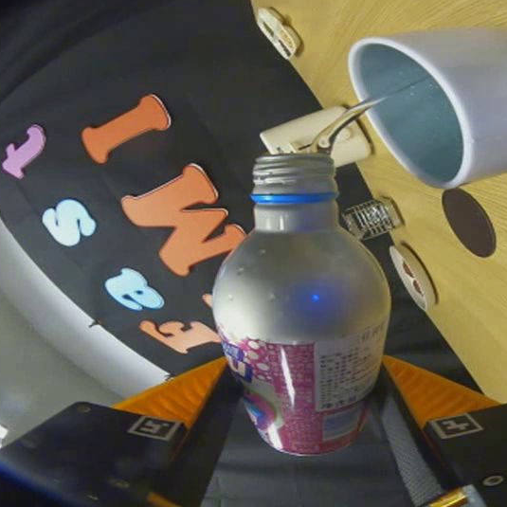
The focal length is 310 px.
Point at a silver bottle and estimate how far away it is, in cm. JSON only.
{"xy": [299, 287], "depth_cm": 9.4}
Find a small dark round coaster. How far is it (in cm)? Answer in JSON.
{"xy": [467, 219], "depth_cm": 31.4}
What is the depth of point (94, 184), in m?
0.802
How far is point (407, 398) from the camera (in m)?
0.101
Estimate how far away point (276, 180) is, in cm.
9.8
